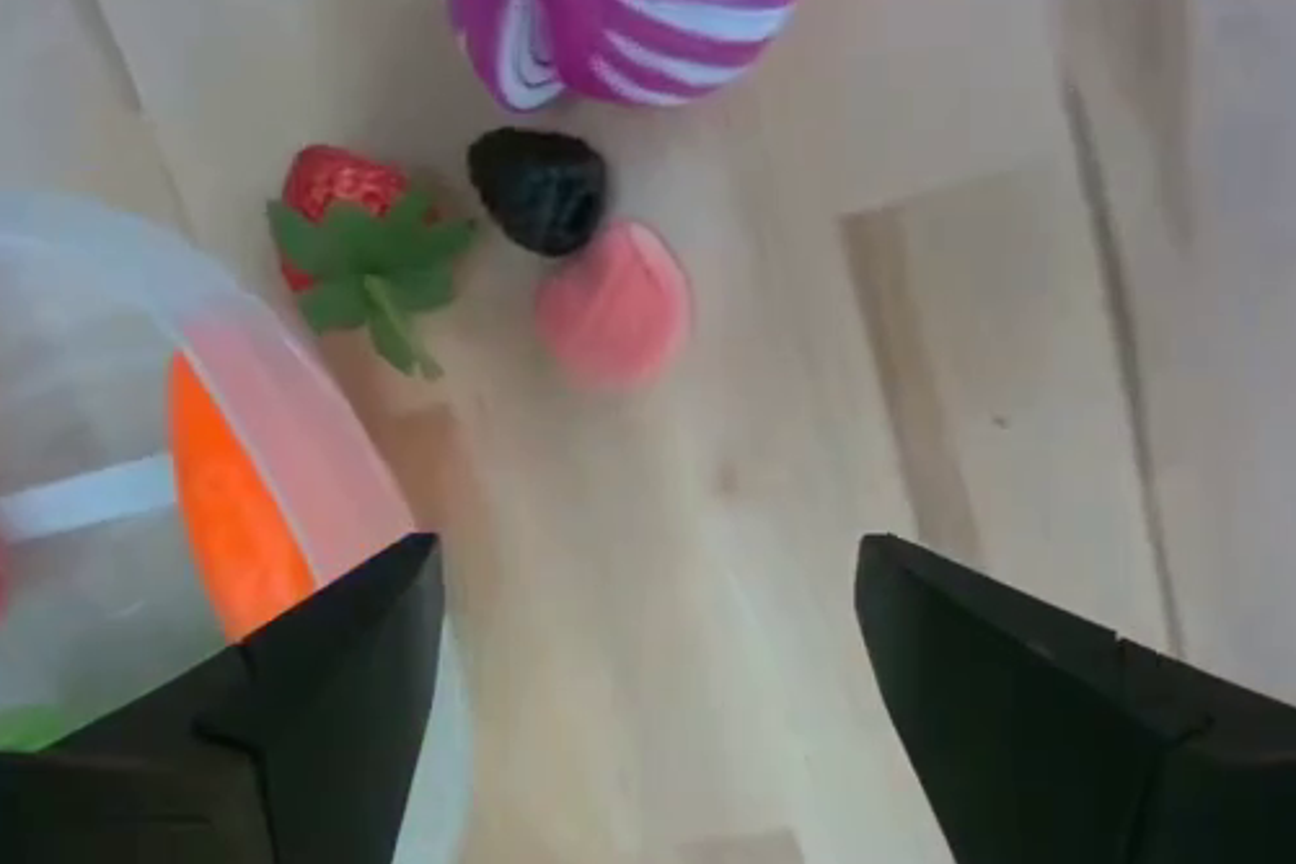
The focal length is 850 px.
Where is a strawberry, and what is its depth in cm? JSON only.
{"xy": [358, 223], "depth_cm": 15.0}
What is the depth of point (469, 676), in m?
0.20
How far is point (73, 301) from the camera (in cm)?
19.4
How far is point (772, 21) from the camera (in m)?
0.13
